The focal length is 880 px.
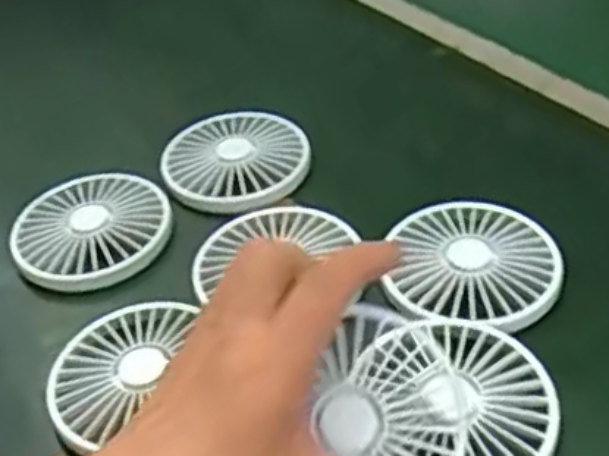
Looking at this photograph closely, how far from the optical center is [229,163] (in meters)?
0.521

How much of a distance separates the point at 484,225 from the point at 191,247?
0.155m

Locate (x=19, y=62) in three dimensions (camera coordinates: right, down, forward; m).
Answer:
(-0.281, -0.164, 0.860)

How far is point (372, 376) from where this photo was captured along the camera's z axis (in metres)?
0.386

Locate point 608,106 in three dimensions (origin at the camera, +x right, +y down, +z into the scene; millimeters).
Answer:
(189, -76, 545)

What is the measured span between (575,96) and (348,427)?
1.028 ft

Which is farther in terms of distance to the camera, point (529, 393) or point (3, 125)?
point (3, 125)

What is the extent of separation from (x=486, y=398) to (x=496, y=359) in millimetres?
21

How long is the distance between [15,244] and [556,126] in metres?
0.333

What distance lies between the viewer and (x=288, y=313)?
1.063ft

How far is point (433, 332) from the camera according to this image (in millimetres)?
403

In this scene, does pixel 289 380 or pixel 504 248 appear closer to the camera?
pixel 289 380

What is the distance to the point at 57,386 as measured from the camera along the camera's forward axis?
401 millimetres

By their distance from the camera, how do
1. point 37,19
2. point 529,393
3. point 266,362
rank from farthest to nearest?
point 37,19, point 529,393, point 266,362

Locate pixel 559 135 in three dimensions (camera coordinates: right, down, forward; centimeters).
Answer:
(15.8, -5.7, 54.4)

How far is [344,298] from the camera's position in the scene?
32.8 centimetres

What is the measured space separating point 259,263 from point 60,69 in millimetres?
649

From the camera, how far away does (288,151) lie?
529mm

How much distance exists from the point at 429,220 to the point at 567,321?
0.303 feet

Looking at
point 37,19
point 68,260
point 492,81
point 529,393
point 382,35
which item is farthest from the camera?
point 37,19

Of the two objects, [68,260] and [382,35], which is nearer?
[68,260]

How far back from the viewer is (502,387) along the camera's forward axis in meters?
0.375

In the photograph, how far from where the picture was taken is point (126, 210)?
49.6cm
